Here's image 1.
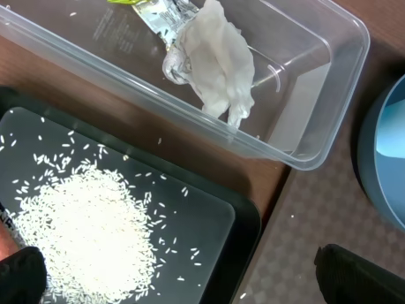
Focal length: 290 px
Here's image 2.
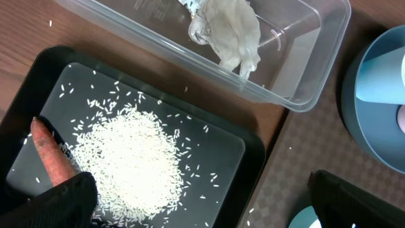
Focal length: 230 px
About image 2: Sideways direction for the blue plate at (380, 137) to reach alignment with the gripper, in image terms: left.
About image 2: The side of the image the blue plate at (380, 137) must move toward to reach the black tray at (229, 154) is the left.
